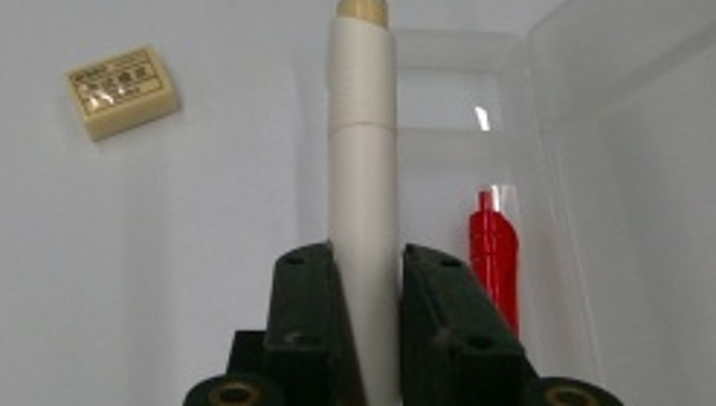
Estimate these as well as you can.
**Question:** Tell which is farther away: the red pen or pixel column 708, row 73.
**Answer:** red pen

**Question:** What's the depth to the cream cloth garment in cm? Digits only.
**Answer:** Can't see any cream cloth garment.

